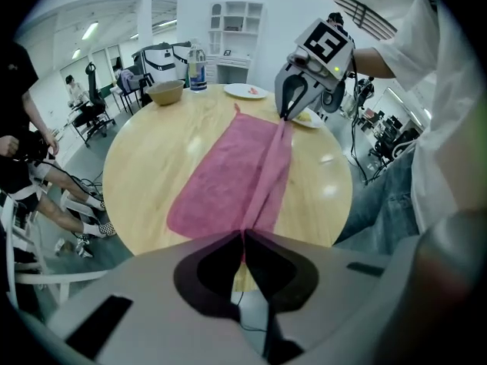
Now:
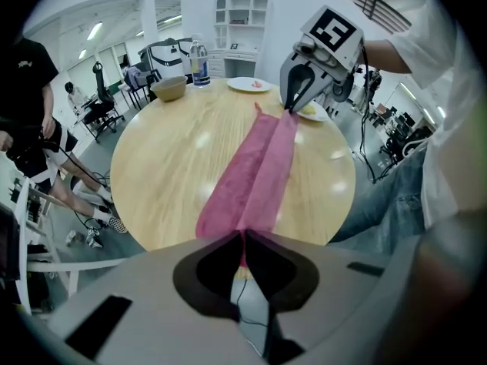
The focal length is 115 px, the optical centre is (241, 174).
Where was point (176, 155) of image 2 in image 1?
[175, 161]
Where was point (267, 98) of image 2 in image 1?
[263, 104]
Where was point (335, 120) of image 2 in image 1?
[326, 126]
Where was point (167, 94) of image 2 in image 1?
[164, 98]
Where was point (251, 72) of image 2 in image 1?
[243, 79]
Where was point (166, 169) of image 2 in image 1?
[165, 176]
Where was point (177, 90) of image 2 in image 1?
[174, 94]
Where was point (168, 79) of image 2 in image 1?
[163, 83]
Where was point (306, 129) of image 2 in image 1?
[302, 135]
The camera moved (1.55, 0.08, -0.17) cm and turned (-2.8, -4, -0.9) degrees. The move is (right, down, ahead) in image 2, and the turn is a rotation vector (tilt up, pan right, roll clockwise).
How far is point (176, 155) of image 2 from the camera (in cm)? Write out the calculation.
In image 1: (175, 161)
Lens distortion: too large to triangulate
Depth ≈ 18.6 cm
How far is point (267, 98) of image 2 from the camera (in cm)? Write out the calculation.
In image 1: (263, 104)
Lens distortion: too large to triangulate
Depth ≈ 31.6 cm
